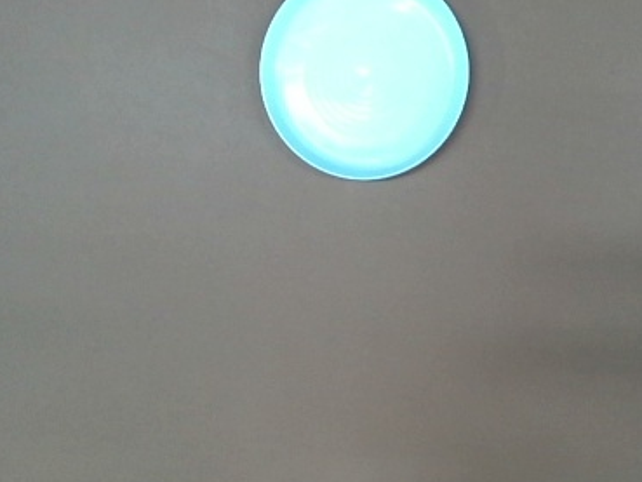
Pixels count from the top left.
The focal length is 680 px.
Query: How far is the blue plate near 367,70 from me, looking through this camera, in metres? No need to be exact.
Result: The blue plate near 367,70 sits about 0.61 m away.
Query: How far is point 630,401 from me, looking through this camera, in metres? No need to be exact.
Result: Point 630,401 sits about 0.61 m away.
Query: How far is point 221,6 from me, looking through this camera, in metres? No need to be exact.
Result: Point 221,6 sits about 0.63 m away.
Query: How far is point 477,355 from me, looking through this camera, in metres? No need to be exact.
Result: Point 477,355 sits about 0.63 m away.
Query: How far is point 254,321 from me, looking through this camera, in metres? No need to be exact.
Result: Point 254,321 sits about 0.66 m away.
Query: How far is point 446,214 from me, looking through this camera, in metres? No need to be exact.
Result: Point 446,214 sits about 0.62 m away.
